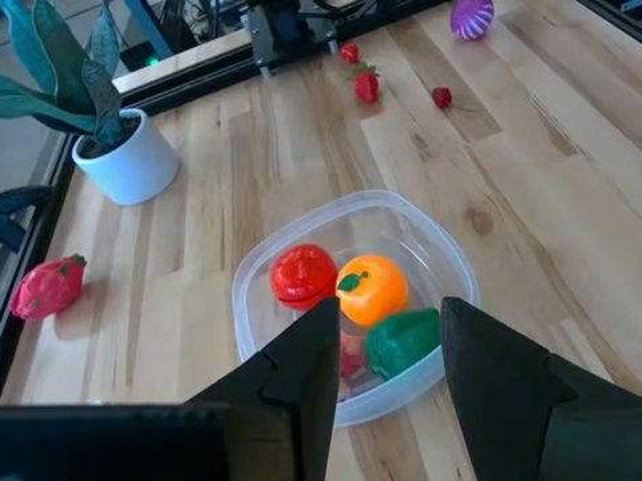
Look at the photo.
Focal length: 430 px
Find the distance between the surface at x=323, y=449 and the camera.
Answer:
About 0.083 m
Which is nearer in depth, the surface at x=62, y=203 or the surface at x=484, y=329?
Answer:
The surface at x=484, y=329
What's the camera-distance offset of the surface at x=44, y=211 beyond the surface at x=265, y=298?
Answer:
About 0.198 m
What is the distance between the camera and the surface at x=520, y=227?
Answer:
About 0.348 m
